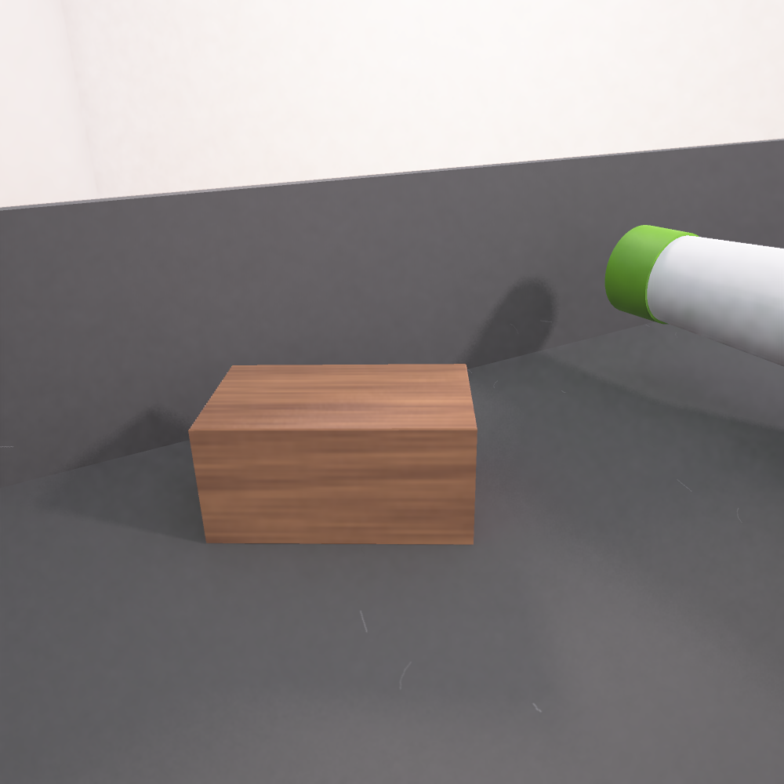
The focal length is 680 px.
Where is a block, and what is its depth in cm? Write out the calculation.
Position in the image: (338, 455)
Opposite edges: (192, 454), (476, 454)
Size in pixels = 476 - 192 = 284 px
Real size ~ 6.2 cm
Distance = focal length * real size / size in pixels = 680 * 6.2 / 284 = 14.8 cm
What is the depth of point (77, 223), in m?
0.172
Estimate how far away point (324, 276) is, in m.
0.212
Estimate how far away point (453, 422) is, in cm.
14.7
